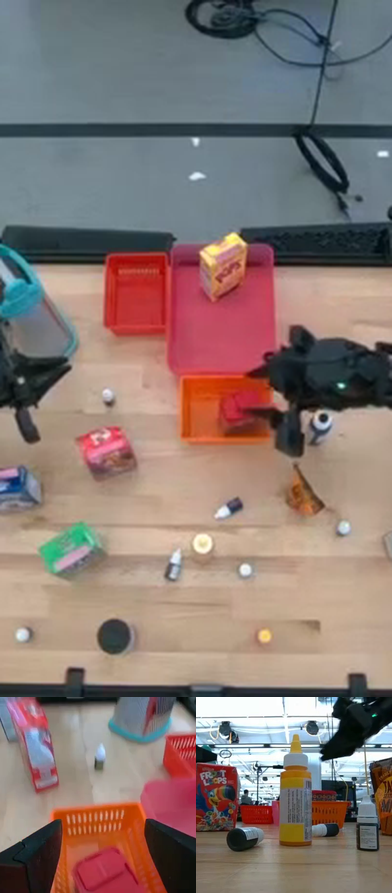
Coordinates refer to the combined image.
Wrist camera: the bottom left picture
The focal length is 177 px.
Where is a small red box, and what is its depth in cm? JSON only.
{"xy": [106, 872], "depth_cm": 14.5}
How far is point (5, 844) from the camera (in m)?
0.241
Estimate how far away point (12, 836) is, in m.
0.248
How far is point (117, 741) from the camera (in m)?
0.389
